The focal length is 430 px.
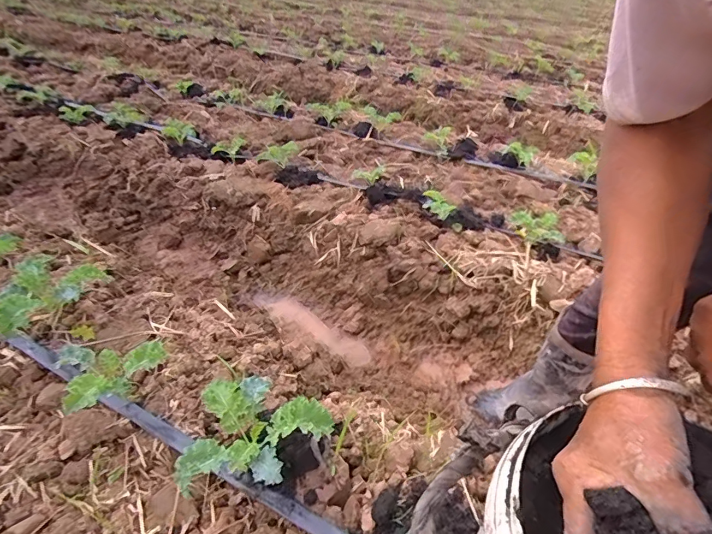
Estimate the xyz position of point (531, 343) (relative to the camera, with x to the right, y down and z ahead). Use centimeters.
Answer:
(38.9, 17.0, 95.3)

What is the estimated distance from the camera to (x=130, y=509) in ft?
1.756

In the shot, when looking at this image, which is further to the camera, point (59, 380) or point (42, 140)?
point (42, 140)

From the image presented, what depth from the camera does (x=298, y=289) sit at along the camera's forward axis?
1155 millimetres

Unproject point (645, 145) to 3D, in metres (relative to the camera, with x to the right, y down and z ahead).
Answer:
(0.206, -0.087, 0.306)

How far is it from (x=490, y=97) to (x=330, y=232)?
1579 mm

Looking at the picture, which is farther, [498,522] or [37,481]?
[37,481]

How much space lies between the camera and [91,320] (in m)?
0.785

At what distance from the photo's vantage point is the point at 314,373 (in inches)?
29.21

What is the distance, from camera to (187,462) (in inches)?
18.58

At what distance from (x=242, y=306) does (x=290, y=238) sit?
226 millimetres

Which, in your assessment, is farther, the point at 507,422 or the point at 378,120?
the point at 378,120

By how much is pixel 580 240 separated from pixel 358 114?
3.355 ft

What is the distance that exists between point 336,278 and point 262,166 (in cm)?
53.0

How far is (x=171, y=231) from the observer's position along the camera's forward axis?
1300 mm

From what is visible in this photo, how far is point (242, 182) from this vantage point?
1.310 metres

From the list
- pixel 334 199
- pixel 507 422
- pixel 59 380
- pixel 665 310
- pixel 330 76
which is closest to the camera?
pixel 665 310

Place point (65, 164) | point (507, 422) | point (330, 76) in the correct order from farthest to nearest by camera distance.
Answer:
point (330, 76)
point (65, 164)
point (507, 422)

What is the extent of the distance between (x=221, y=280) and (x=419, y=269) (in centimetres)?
54.1

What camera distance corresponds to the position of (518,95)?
228.4 cm

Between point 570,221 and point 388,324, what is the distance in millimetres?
615

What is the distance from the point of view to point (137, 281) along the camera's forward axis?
3.118ft

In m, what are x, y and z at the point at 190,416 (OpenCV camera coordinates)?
(-0.244, 0.221, 0.634)
